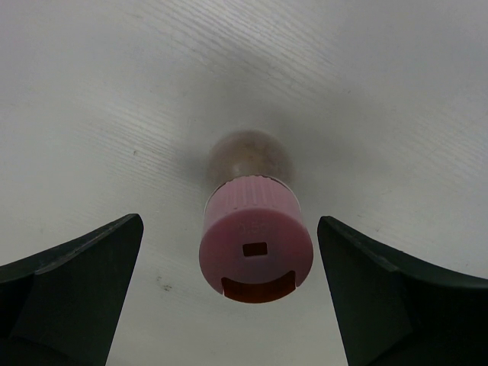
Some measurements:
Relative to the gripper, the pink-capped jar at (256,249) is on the right.
